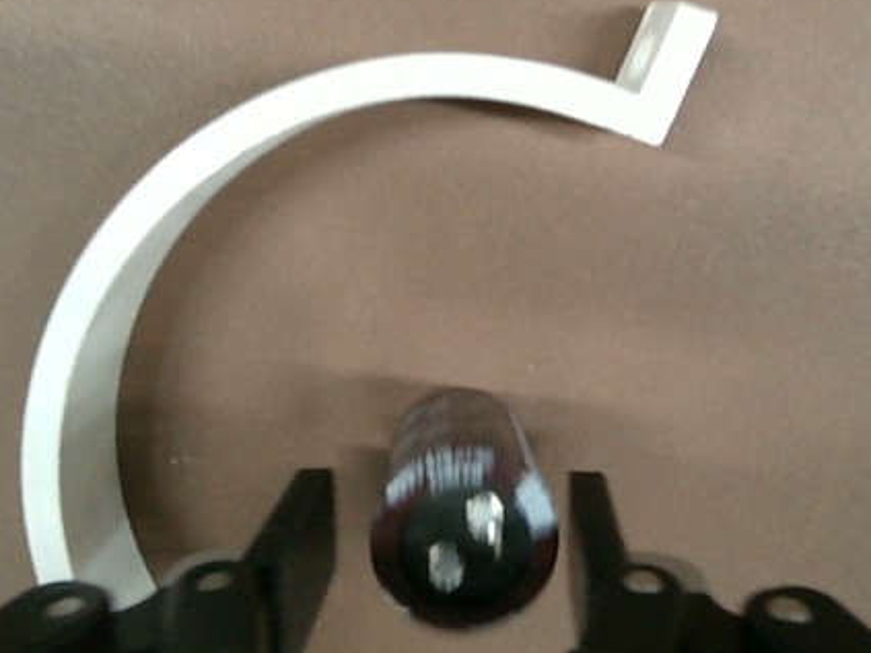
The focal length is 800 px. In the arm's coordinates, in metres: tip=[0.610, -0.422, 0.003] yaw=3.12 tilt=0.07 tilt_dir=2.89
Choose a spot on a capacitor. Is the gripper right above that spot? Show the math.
Capacitor: at (462, 505)
Spot straight below the gripper: (448, 543)
Gap right in the picture ≈ 0.002 m
Gap up in the picture ≈ 0.025 m
Picture right, in the arm's axes = (cos(yaw), sin(yaw)) = (cos(3.12), sin(3.12)) = (-1.000, 0.022)
Picture up, in the arm's axes = (-sin(yaw), cos(yaw)) = (-0.022, -1.000)
Move = gap right × picture right + gap up × picture up = 0.002 × (-1.000, 0.022) + 0.025 × (-0.022, -1.000) = (-0.003, -0.025) m
Target = tip + move = (0.610, -0.422) + (-0.003, -0.025) = (0.607, -0.447) m
Length of the move = √((-0.003)² + (-0.025)²) = 0.025 m
Lined up (within 0.02 m)? 0.025 ≥ 0.02, so no
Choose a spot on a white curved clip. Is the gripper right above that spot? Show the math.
White curved clip: at (217, 155)
Spot straight below the gripper: (448, 543)
Gap right in the picture ≈ -0.037 m
Gap up in the picture ≈ 0.080 m
Picture right, in the arm's axes = (cos(yaw), sin(yaw)) = (cos(3.12), sin(3.12)) = (-1.000, 0.022)
Picture up, in the arm's axes = (-sin(yaw), cos(yaw)) = (-0.022, -1.000)
Move = gap right × picture right + gap up × picture up = -0.037 × (-1.000, 0.022) + 0.080 × (-0.022, -1.000) = (0.035, -0.081) m
Target = tip + move = (0.610, -0.422) + (0.035, -0.081) = (0.645, -0.503) m
Length of the move = √(0.035² + (-0.081)²) = 0.088 m
Lined up (within 0.02 m)? 0.088 ≥ 0.02, so no
